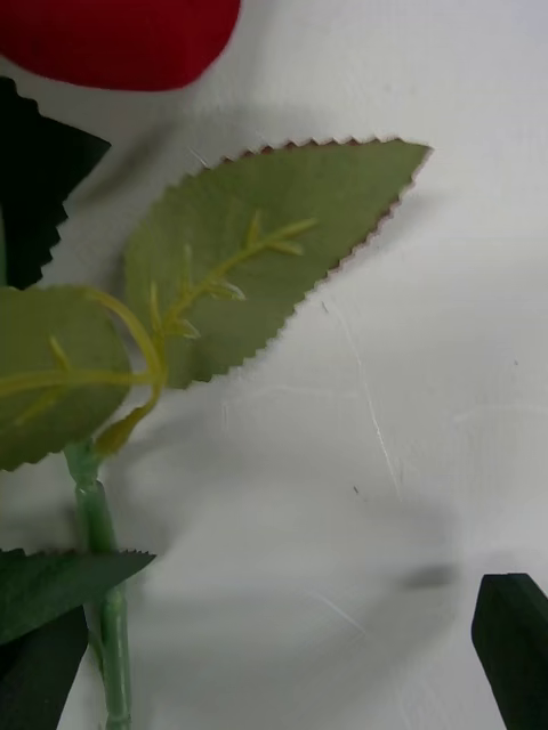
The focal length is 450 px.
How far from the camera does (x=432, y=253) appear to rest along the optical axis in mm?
88

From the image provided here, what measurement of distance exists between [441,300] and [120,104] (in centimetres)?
7.0

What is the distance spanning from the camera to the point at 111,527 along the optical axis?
0.097 meters

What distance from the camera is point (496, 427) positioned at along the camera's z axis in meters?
0.100

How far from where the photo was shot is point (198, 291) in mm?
80

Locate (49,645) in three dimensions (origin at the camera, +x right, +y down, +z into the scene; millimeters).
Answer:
(-40, 51, 81)

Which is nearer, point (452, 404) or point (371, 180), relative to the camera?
point (371, 180)

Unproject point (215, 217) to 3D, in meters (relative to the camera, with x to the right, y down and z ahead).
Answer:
(-0.009, -0.026, 0.078)

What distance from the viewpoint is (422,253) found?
0.088 m

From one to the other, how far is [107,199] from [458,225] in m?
0.066

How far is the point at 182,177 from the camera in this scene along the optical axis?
0.080m

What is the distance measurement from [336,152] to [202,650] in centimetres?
11.4

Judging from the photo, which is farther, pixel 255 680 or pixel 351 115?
pixel 255 680

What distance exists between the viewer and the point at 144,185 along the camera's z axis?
8.0cm

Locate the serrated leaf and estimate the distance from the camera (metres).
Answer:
[263,251], 0.080 metres

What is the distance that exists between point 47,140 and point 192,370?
0.046 m

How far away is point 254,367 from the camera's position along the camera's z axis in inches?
3.57
